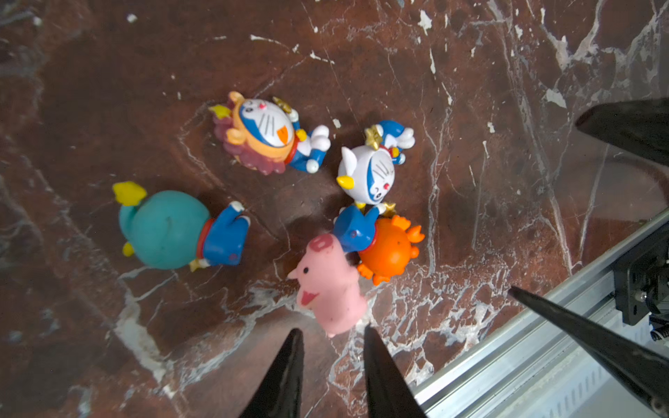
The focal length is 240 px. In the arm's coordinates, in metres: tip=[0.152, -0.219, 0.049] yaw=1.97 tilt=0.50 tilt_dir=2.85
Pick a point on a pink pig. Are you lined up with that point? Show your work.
Pink pig: at (328, 286)
Spot straight below the gripper: (319, 321)
Offset right in the image: about 0.004 m
Offset up in the image: about 0.017 m
Image right, in the arm's axes = (cos(yaw), sin(yaw)) = (cos(1.97), sin(1.97)) = (-0.389, 0.921)
Image up, in the arm's axes = (-sin(yaw), cos(yaw)) = (-0.921, -0.389)
Move = offset right * image right + offset up * image up = 0.004 * (-0.389, 0.921) + 0.017 * (-0.921, -0.389) = (-0.017, -0.003) m
Goal = tip + move = (0.152, -0.219) + (-0.017, -0.003) = (0.135, -0.222) m
Distance to move = sqrt((-0.017)^2 + (-0.003)^2) = 0.017 m
Lined up (within 0.02 m)? 0.017 < 0.02, so yes
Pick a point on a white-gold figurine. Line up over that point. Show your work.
White-gold figurine: at (367, 176)
Spot straight below the gripper: (319, 321)
Offset right in the image: about 0.025 m
Offset up in the image: about 0.063 m
Image right, in the arm's axes = (cos(yaw), sin(yaw)) = (cos(1.97), sin(1.97)) = (-0.389, 0.921)
Image up, in the arm's axes = (-sin(yaw), cos(yaw)) = (-0.921, -0.389)
Move = offset right * image right + offset up * image up = 0.025 * (-0.389, 0.921) + 0.063 * (-0.921, -0.389) = (-0.068, -0.001) m
Goal = tip + move = (0.152, -0.219) + (-0.068, -0.001) = (0.084, -0.220) m
Distance to move = sqrt((-0.068)^2 + (-0.001)^2) = 0.068 m
Already lined up (within 0.02 m)? 0.068 >= 0.02, so no
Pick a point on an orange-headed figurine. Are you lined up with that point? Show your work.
Orange-headed figurine: at (389, 249)
Spot straight below the gripper: (319, 321)
Offset right in the image: about 0.037 m
Offset up in the image: about 0.029 m
Image right, in the arm's axes = (cos(yaw), sin(yaw)) = (cos(1.97), sin(1.97)) = (-0.389, 0.921)
Image up, in the arm's axes = (-sin(yaw), cos(yaw)) = (-0.921, -0.389)
Move = offset right * image right + offset up * image up = 0.037 * (-0.389, 0.921) + 0.029 * (-0.921, -0.389) = (-0.041, 0.023) m
Goal = tip + move = (0.152, -0.219) + (-0.041, 0.023) = (0.111, -0.196) m
Distance to move = sqrt((-0.041)^2 + 0.023^2) = 0.047 m
Lined up (within 0.02 m)? 0.047 >= 0.02, so no
